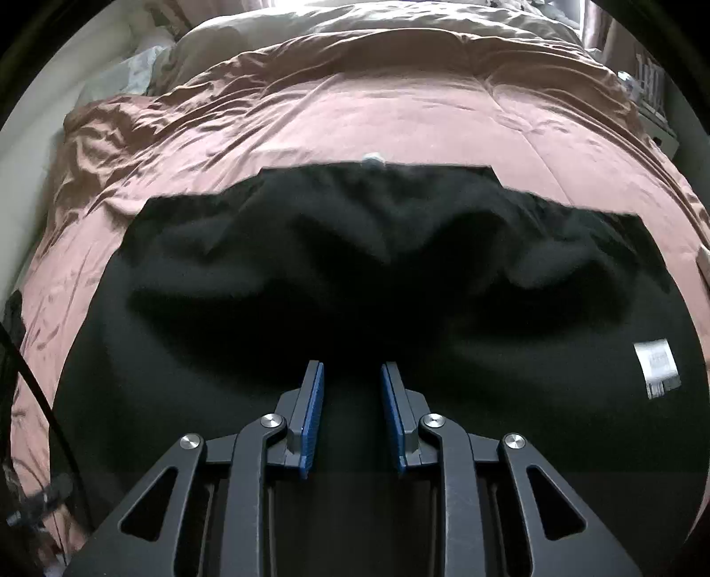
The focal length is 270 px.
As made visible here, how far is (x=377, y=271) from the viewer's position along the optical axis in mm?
126

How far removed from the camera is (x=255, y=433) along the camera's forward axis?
78 mm

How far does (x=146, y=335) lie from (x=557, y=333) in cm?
24.2

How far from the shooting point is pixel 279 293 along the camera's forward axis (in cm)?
13.0

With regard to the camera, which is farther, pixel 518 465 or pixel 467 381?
pixel 467 381

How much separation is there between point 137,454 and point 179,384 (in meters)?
0.052

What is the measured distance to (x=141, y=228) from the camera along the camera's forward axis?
0.553 feet

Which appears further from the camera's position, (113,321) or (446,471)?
(113,321)

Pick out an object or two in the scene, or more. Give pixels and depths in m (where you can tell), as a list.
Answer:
- white care label (657,369)
- black cable (34,387)
- pink bed cover (400,116)
- large black garment (355,275): 0.129 m

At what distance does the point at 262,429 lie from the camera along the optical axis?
0.080 metres

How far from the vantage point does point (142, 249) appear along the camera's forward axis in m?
0.161

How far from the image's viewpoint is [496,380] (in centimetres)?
11.8

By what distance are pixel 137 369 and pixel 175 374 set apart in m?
0.029

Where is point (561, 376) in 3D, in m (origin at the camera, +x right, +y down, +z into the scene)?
(0.115, 0.042, 0.110)

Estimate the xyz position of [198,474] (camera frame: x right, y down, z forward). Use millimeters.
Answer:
(-44, 52, 61)

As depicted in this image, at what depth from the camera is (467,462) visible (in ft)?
0.204

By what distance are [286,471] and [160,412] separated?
3.74 inches

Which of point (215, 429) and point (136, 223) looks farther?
point (136, 223)
